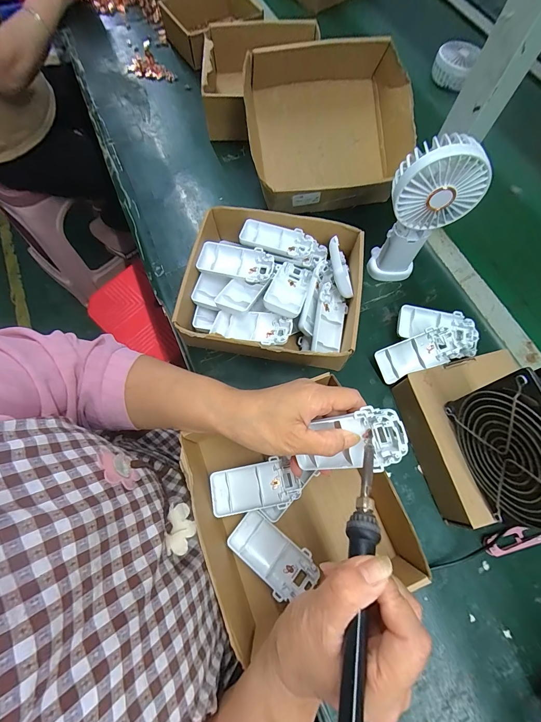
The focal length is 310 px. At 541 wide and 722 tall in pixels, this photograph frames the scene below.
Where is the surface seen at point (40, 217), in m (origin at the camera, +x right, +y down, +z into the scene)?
(-0.688, -0.429, 0.934)

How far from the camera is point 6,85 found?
66.4 centimetres

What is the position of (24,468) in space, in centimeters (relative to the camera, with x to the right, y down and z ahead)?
(-15.6, 6.8, 19.7)

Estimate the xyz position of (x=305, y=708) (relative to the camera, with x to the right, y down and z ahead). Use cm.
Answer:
(2.4, 23.6, 21.2)

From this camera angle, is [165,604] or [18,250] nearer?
[165,604]

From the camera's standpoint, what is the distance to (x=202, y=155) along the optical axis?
0.547 metres

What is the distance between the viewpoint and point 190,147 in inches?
21.66

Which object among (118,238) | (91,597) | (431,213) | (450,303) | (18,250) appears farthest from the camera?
(18,250)

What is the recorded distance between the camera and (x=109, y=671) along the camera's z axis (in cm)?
18.0

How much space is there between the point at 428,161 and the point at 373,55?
297 mm

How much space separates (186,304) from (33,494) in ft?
0.801

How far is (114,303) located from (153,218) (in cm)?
34.4

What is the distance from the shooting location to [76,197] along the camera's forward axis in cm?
91.6

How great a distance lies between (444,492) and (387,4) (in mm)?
1313

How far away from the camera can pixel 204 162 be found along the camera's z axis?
53.9 centimetres

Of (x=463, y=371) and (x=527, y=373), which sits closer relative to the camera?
(x=527, y=373)

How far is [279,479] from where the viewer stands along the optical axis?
347 mm

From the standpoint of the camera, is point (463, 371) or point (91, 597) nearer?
point (91, 597)

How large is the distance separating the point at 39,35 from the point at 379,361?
0.939 metres

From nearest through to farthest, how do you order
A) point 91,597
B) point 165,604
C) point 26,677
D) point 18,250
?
point 26,677 → point 91,597 → point 165,604 → point 18,250

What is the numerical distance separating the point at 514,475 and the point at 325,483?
0.599ft

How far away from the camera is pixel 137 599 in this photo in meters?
0.209

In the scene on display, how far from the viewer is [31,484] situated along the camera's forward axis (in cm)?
19.5
